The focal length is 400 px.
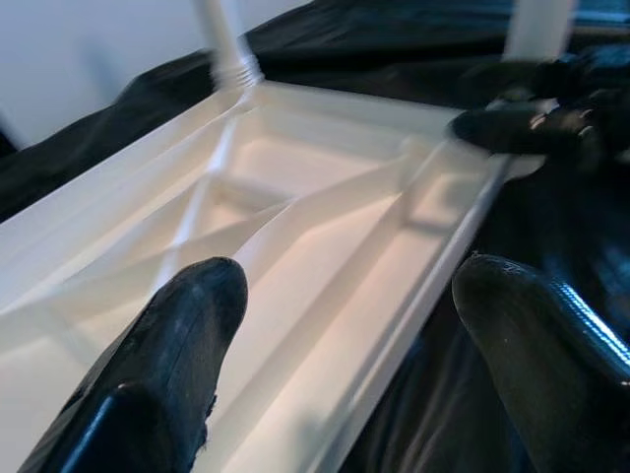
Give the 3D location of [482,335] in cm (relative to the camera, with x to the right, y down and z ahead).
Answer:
(3.8, 2.2, 9.4)

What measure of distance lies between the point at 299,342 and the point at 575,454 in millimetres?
155

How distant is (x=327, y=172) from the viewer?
0.312 meters

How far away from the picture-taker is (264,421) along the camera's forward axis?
0.188 m

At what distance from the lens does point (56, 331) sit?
24.3cm

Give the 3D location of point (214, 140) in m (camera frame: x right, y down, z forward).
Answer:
(-0.093, -0.088, 0.355)

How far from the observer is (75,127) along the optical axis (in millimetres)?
478

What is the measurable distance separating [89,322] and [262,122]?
224mm

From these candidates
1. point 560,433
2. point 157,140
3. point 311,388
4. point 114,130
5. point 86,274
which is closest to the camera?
point 560,433

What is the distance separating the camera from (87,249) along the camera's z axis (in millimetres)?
286

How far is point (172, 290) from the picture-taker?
3.03 inches

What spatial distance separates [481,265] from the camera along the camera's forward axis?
91mm

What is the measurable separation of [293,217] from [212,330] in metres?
0.185

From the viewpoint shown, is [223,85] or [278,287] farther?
[223,85]

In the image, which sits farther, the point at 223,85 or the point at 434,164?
the point at 223,85

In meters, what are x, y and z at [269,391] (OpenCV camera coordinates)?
(-0.024, 0.073, 0.196)

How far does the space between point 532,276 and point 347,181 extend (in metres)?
0.203

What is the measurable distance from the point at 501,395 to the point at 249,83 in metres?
0.372

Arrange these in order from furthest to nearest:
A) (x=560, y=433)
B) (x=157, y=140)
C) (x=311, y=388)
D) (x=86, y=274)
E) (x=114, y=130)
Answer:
(x=114, y=130)
(x=157, y=140)
(x=86, y=274)
(x=311, y=388)
(x=560, y=433)

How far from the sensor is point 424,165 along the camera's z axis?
277 millimetres

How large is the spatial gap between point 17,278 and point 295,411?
8.29 inches

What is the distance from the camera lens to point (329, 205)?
27.3cm
